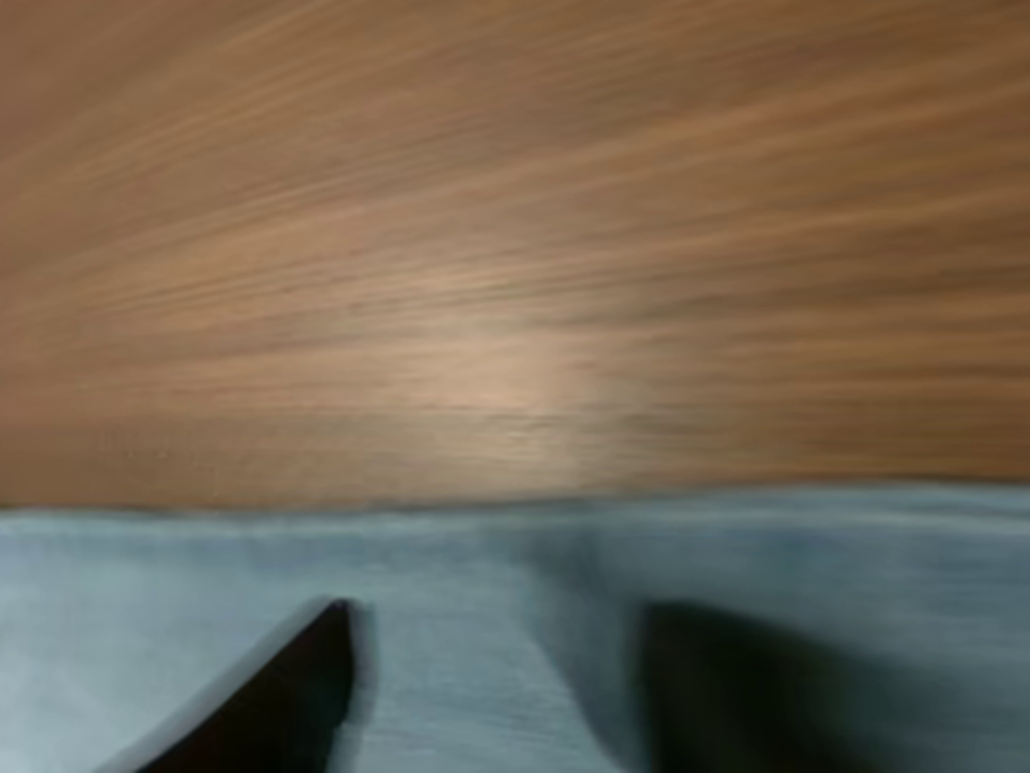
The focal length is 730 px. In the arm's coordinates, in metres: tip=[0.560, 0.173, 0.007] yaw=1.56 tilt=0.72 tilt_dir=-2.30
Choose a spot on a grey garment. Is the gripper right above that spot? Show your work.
Grey garment: at (23, 629)
Where the gripper would land: (552, 605)
Error right in the image ≈ -0.175 m
Error up in the image ≈ -0.040 m
Image right, in the arm's axes = (cos(yaw), sin(yaw)) = (cos(1.56), sin(1.56)) = (0.011, 1.000)
Image up, in the arm's axes = (-sin(yaw), cos(yaw)) = (-1.000, 0.011)
Move = error right × image right + error up × image up = -0.175 × (0.011, 1.000) + (-0.040) × (-1.000, 0.011) = (0.038, -0.175) m
New position = tip + move = (0.560, 0.173) + (0.038, -0.175) = (0.598, -0.002) m
Length of the move = √(0.038² + (-0.175)²) = 0.179 m
Lined up (within 0.02 m)? 0.179 ≥ 0.02, so no
